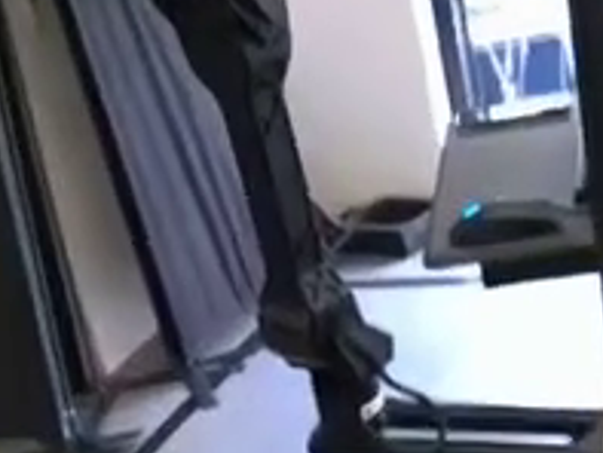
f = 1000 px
How far does pixel [454, 133] lie from the point of view of this shot, in m?
=> 1.51
How far does pixel [145, 264] lie from the point of view of this shot, in m?
=> 2.96
How far does pixel [38, 65] lie from the point of view of this shot, in m?
=> 2.86
How far does pixel [200, 209] lie from the point of view of this shot, in m?
=> 3.20
